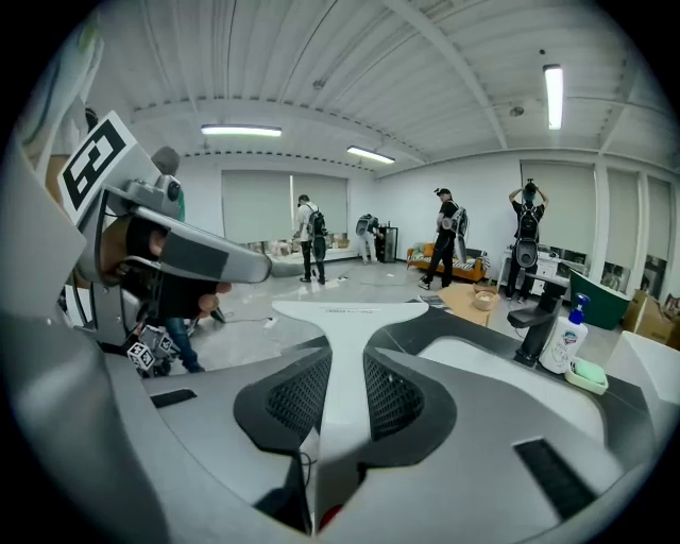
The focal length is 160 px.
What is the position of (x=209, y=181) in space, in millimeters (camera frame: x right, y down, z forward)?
(-3082, -1984, 2652)

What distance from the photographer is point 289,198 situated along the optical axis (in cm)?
374.7

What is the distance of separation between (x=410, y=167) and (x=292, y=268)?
388.3cm

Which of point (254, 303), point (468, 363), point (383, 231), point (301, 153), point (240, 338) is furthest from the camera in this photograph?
point (383, 231)

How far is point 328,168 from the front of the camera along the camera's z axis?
3.929m

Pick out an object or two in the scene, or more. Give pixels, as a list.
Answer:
- white T-shaped squeegee [345, 313]

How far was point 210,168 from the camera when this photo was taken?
2.583 m

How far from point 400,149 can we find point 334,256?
10.530 feet

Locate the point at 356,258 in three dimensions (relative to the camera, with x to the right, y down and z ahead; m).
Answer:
(0.278, -0.349, 5.028)

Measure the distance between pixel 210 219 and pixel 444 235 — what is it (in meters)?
4.631

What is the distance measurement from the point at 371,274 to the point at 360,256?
176.3cm

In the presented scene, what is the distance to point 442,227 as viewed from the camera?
7.312ft

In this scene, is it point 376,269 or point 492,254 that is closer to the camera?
point 492,254

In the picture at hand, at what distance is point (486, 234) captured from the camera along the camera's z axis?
8.430ft

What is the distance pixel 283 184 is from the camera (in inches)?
140.78

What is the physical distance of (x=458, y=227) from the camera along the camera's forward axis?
2.055m

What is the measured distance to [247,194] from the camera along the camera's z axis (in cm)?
321.5

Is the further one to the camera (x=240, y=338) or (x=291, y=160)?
(x=291, y=160)
